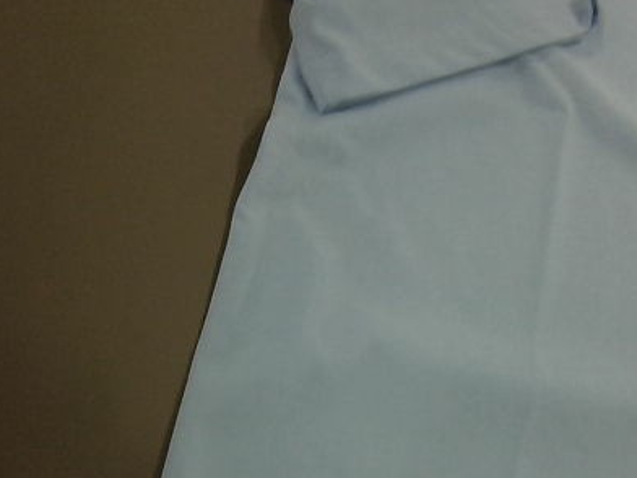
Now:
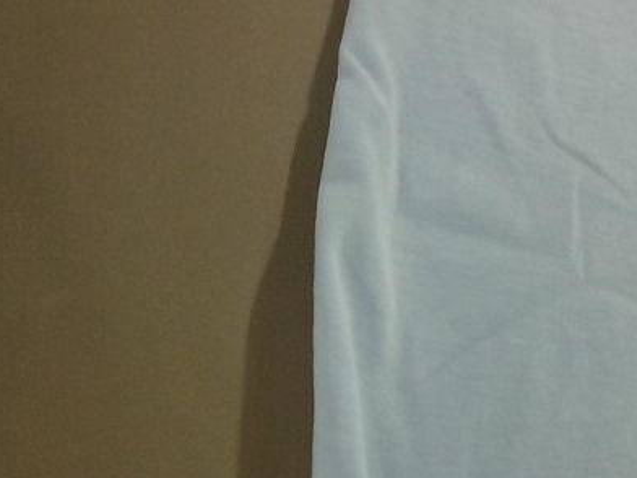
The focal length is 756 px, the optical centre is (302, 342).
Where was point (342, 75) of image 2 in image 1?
out of view
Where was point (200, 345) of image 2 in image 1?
out of view
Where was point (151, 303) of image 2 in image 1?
out of view
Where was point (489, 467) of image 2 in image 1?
out of view
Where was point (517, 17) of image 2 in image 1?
[312, 468]
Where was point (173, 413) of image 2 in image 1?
out of view
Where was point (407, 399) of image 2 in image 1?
out of view
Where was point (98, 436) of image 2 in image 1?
out of view
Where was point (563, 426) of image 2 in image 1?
out of view
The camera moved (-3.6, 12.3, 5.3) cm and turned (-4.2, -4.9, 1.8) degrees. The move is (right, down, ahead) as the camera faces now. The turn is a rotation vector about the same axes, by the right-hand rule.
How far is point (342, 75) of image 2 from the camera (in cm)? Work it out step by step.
Match in image 1: out of view, so can't triangulate
Depth by eye ~ 21.0 cm
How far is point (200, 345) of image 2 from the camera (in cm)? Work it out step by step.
Match in image 1: out of view, so can't triangulate
Depth by eye ~ 18.8 cm
